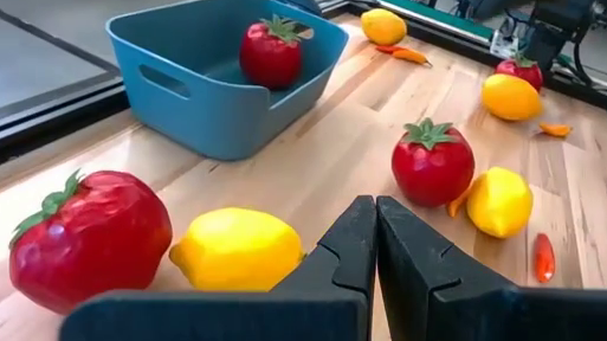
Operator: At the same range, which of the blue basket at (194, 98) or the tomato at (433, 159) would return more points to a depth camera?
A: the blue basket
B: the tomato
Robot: A: the blue basket
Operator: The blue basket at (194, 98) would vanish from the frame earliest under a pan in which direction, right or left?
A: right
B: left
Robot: A: right
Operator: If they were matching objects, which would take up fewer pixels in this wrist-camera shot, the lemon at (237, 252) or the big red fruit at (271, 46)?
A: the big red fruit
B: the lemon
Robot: A: the big red fruit
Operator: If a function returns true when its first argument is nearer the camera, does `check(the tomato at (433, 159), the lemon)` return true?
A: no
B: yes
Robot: A: no
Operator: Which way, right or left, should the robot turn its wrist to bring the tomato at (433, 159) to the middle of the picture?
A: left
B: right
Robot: B: right
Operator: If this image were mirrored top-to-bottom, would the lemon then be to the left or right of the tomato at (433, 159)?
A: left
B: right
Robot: A: left
